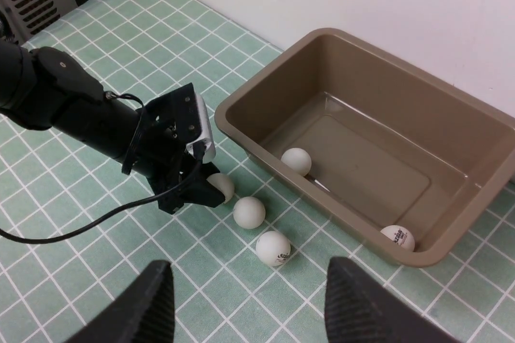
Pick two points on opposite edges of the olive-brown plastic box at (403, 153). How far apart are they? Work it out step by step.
Real span ≈ 30.8 cm
Endpoints: (276, 58), (481, 212)
Apparent span = √((481 - 276)² + (212 - 58)²) = 256 px
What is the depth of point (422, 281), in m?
0.491
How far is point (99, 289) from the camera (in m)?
0.526
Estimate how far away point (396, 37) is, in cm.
55.0
